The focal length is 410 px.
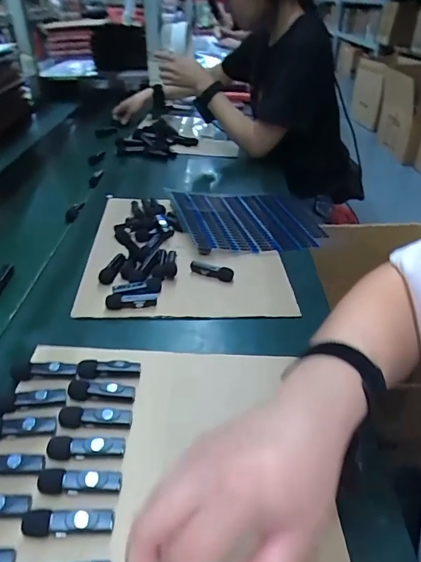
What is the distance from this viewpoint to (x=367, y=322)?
339 mm

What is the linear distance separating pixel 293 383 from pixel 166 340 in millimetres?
213

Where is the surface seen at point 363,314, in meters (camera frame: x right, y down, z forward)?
(0.129, 0.028, 0.344)

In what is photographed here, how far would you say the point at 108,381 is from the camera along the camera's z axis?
16.71 inches

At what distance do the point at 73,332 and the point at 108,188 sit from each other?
406 millimetres

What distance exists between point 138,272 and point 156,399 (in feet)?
0.695

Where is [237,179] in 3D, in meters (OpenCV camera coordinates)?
(0.065, -0.248, 0.991)

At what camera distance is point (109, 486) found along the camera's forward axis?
336 millimetres

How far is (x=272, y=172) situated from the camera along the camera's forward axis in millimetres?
996

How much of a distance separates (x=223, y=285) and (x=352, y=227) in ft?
1.428

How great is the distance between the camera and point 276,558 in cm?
21.8

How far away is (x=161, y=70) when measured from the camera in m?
0.943

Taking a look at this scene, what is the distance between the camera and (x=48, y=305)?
0.538 m

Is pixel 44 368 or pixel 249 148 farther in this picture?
pixel 249 148

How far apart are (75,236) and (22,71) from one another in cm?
119.7

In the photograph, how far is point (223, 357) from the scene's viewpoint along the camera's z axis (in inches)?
18.12

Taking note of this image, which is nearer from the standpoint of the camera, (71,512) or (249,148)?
(71,512)

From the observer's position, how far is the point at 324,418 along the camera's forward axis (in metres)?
0.282

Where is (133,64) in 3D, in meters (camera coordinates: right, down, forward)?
(-0.329, -0.928, 1.732)

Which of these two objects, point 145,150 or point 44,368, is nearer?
point 44,368

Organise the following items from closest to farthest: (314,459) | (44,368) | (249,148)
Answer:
(314,459), (44,368), (249,148)

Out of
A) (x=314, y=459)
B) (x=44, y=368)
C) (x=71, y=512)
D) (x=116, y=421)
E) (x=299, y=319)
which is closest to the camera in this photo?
(x=314, y=459)

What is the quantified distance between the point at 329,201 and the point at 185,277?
26.33 inches
